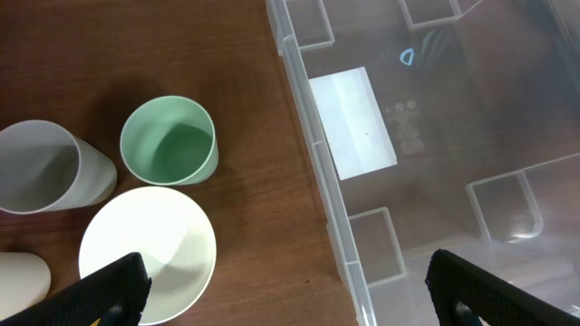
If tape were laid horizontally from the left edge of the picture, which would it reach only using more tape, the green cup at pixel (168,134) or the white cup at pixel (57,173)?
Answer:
the green cup
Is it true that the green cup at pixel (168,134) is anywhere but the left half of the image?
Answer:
no
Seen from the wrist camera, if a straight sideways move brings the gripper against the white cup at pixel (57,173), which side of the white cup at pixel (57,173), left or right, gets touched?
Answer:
right
